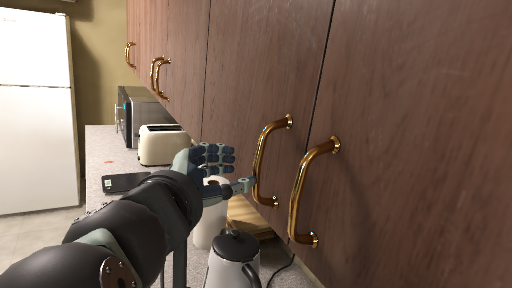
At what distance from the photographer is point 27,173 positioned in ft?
7.844

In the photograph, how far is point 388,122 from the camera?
0.277 metres

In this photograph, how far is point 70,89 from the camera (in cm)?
233.6

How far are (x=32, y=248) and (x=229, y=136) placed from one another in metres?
2.337

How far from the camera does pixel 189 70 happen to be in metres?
0.808

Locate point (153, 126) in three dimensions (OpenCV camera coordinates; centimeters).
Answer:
(-55.5, -9.5, 163.1)

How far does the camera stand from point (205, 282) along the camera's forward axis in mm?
746

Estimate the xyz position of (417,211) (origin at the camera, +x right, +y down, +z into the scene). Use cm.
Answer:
(13.7, 5.7, 25.6)

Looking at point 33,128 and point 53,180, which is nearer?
point 33,128

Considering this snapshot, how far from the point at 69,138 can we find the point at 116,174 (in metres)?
1.347

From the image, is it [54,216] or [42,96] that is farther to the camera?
[54,216]

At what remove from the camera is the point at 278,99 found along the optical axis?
43.6cm

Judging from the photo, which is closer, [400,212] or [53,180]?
[400,212]

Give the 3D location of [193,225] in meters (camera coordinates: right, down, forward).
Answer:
(-0.057, 0.075, 0.276)

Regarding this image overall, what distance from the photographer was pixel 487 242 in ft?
0.694

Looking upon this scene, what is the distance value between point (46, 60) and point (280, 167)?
2442mm

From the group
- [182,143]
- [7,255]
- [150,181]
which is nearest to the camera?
[150,181]

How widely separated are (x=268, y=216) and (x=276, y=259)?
24.45 inches

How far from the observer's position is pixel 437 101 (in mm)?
237

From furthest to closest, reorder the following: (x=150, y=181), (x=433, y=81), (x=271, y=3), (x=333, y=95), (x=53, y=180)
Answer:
(x=53, y=180)
(x=271, y=3)
(x=333, y=95)
(x=150, y=181)
(x=433, y=81)

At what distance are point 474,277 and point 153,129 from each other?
1.538 m

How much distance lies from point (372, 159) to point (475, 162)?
90 millimetres

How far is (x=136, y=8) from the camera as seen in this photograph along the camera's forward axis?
1.569 m
